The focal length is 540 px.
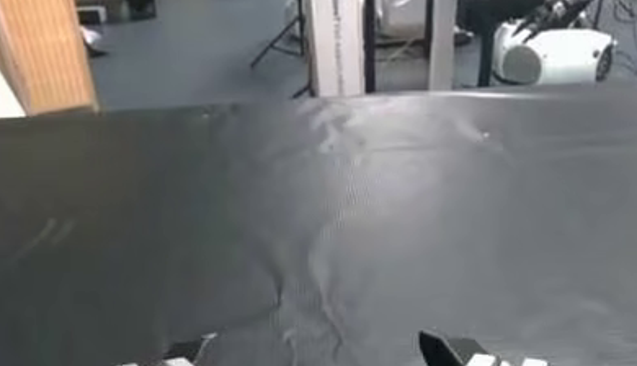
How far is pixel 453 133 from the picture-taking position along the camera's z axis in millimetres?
508

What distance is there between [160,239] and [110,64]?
3.57 meters

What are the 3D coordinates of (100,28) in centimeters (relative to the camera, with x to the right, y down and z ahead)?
(-184.8, -129.8, 454.0)

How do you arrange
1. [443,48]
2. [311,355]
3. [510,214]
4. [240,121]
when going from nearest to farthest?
[311,355]
[510,214]
[240,121]
[443,48]

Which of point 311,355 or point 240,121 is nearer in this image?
point 311,355

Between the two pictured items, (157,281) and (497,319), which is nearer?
(497,319)

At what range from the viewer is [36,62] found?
241.2 centimetres

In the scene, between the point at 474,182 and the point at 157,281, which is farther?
the point at 474,182

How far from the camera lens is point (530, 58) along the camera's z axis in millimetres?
2588

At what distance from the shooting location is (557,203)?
399mm

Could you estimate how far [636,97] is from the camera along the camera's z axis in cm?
55.9

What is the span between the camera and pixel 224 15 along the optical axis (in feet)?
15.01

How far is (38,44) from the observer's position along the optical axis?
240.4 centimetres

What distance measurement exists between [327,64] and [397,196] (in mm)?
922

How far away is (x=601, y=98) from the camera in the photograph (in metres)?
0.56

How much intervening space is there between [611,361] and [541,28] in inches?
74.43

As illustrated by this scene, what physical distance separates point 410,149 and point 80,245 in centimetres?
28.6

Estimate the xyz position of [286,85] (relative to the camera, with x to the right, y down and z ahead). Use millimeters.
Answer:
(-181, -533, 3017)

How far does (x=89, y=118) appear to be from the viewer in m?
0.60

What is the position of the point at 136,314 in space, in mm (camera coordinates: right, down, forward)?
(-110, 80, 316)

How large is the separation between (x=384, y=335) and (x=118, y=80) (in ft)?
10.90

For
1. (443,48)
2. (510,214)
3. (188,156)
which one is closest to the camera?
(510,214)

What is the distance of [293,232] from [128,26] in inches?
182.92
